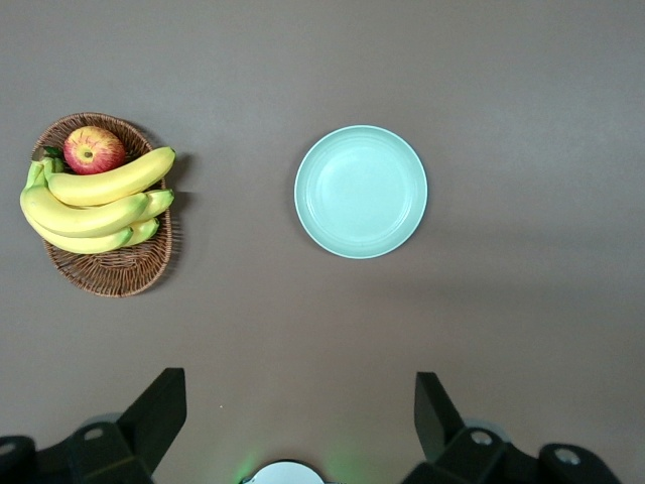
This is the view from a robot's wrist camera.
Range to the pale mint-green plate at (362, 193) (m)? 0.603
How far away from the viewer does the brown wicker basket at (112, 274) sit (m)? 0.627
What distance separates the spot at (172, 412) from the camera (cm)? 13.9
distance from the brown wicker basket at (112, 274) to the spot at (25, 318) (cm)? 18.1
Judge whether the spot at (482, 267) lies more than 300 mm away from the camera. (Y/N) Y
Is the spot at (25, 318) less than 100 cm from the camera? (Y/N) Y
